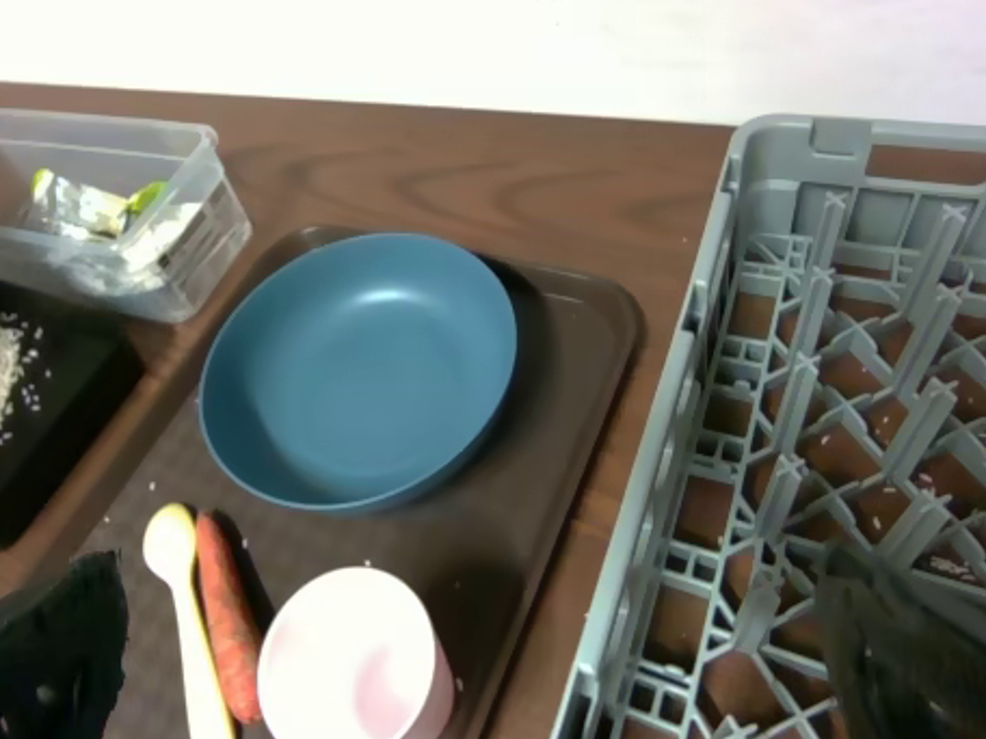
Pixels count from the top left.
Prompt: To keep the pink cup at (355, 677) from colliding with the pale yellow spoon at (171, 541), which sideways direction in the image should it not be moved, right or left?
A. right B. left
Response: B.

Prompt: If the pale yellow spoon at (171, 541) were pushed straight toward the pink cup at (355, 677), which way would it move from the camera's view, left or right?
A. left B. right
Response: B.

